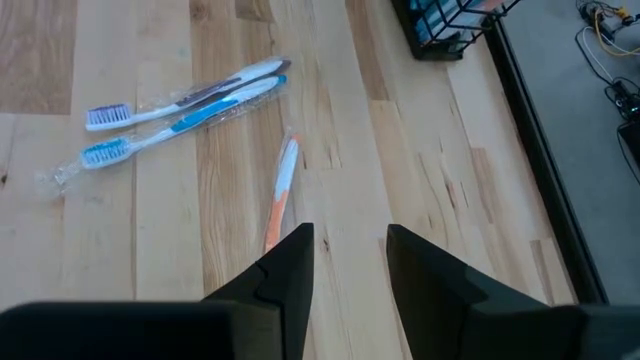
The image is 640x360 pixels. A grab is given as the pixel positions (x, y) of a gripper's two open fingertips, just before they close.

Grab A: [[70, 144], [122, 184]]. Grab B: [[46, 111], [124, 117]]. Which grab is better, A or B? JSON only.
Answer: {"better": "A", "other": "misses"}

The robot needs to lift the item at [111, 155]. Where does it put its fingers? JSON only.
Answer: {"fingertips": [[62, 155], [153, 151]]}

